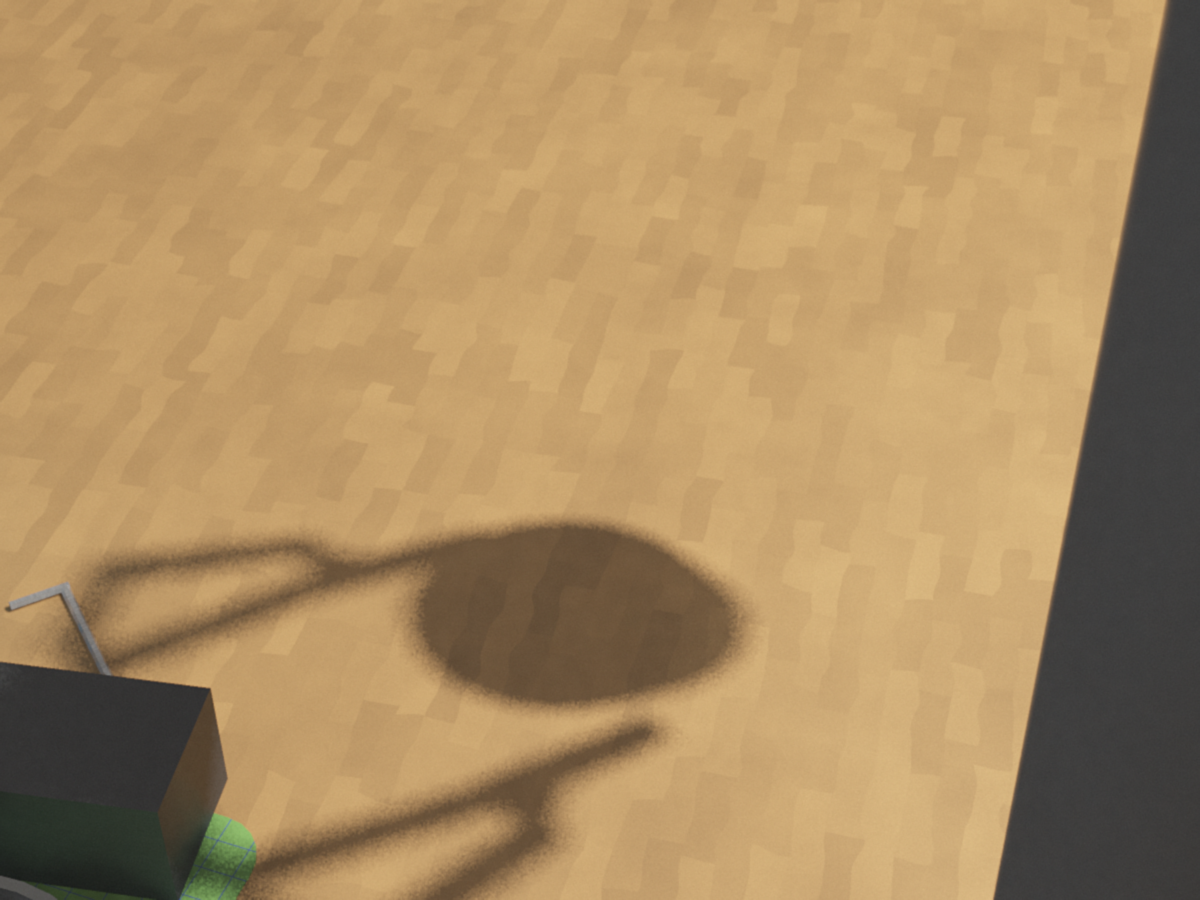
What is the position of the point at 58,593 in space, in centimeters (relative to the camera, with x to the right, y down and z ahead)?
(-18.6, 4.9, 68.8)

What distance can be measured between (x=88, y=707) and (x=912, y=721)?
0.257 m

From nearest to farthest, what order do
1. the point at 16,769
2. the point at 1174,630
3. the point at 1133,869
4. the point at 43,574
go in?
1. the point at 1174,630
2. the point at 1133,869
3. the point at 16,769
4. the point at 43,574

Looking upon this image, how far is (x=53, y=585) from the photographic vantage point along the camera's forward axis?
69.3cm

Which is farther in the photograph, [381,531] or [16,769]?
[381,531]

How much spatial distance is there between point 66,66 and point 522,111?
0.225 meters

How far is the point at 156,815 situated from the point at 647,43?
1.754 ft

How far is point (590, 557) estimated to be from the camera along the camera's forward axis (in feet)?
2.305

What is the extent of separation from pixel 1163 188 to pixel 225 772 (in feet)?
1.658

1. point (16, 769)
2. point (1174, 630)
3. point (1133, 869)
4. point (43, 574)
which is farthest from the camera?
point (43, 574)

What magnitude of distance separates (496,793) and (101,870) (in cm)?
12.0

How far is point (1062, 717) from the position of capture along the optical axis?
213mm

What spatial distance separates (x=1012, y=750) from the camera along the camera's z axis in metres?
0.634

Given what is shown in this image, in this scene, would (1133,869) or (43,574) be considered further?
(43,574)

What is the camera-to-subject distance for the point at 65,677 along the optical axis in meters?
0.602

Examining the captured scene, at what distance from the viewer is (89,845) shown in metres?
0.579

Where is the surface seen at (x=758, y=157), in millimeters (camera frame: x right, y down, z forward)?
(71, -131, 901)

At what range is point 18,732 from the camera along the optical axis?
586 mm

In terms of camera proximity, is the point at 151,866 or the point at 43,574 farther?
the point at 43,574

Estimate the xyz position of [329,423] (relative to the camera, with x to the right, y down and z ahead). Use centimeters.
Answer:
(-10.2, -1.0, 75.9)

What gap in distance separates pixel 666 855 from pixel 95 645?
0.677ft

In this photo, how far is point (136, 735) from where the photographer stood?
58.5 cm

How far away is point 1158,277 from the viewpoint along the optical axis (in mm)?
163
